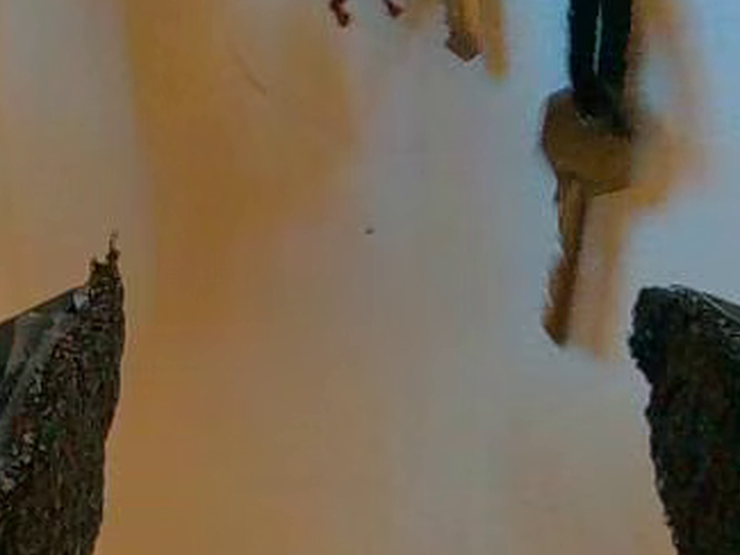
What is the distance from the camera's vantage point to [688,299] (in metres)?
0.104

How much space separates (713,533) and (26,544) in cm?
6.6

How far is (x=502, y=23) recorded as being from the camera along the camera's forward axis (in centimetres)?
17.2

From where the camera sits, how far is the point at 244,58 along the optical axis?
22.7 cm

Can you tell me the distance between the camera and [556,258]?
7.13 inches

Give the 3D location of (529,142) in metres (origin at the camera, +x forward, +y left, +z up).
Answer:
(0.177, -0.030, 0.026)

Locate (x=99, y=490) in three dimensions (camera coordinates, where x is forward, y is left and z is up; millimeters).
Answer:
(101, 30, -23)

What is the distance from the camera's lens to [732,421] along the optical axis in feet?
0.311

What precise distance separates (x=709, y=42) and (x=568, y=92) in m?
0.026

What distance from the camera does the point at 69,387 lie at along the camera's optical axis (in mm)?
90

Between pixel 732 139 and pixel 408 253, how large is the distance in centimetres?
7.9

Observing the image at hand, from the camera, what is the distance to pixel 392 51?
0.633 feet

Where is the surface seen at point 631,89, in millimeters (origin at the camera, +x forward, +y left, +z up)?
(160, -45, 32)

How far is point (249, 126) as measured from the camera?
0.235m

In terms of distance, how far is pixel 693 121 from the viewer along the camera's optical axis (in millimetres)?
155

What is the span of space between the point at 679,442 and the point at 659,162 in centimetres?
7.0
